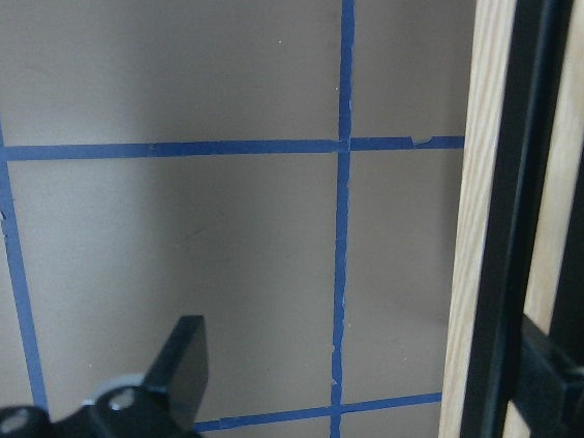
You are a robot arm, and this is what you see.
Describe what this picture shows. A close view from above of a grey surface marked with blue lines in a grid, with dark gripper parts along the bottom and a long black strip with pale wood-like edges on the right.
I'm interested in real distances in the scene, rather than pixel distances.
Judging from the image, how far is the spot at pixel (95, 270) from the spot at pixel (315, 247)? 165 mm.
please estimate depth for the point at (514, 221) 112 mm.
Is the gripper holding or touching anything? The gripper seems to be at the long black piece with pale wood-like edges on the right, but it isn't clear whether it is gripping it.
Distance from the spot at pixel (309, 23) to the spot at pixel (542, 368)? 283 mm.
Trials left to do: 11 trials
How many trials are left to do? There are 11 trials left to do.
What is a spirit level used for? A spirit level is used to check whether a surface is perfectly horizontal or vertical.
What is the true 3D distance from the spot at pixel (309, 171) to the point at (514, 221)? 258 mm.
